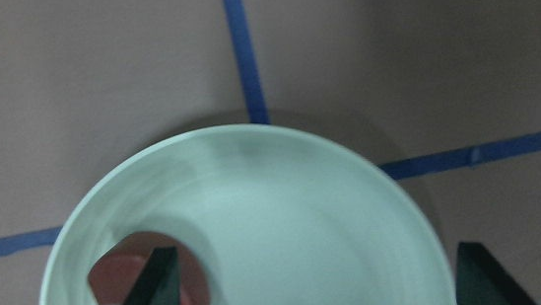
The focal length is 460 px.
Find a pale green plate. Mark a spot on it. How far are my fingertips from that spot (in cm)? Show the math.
Where the fingertips would meet: at (314, 257), depth ≈ 16.0 cm
Pale green plate: at (307, 239), depth ≈ 23.7 cm
Ahead = object depth - fingertip depth = 23.7 - 16.0 = 7.7 cm
Right of the fingertips ≈ 0.3 cm
Down from the fingertips ≈ 1.8 cm
Straight-line distance = √(ahead² + right² + down²) = √(7.7² + 0.3² + 1.8²) = 7.9 cm
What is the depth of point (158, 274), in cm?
12.6
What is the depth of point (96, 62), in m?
0.235
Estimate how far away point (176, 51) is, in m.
0.236
